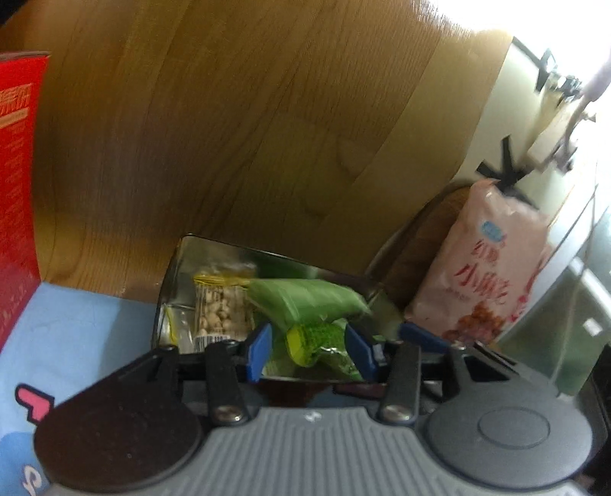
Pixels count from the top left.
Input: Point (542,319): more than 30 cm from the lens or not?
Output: yes
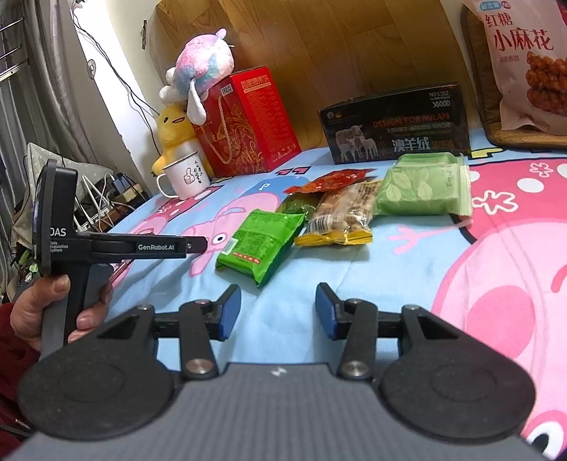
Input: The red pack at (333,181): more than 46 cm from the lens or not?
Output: no
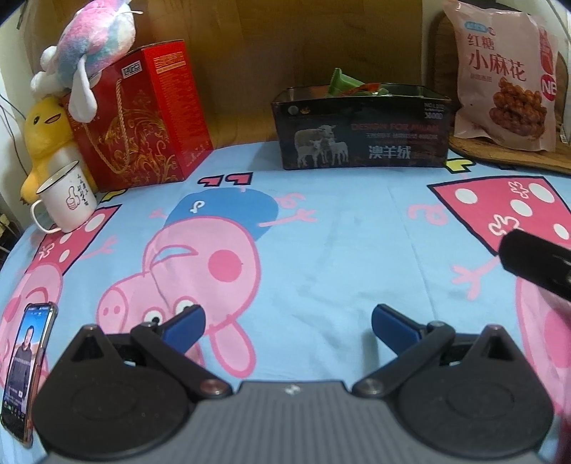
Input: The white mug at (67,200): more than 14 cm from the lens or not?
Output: yes
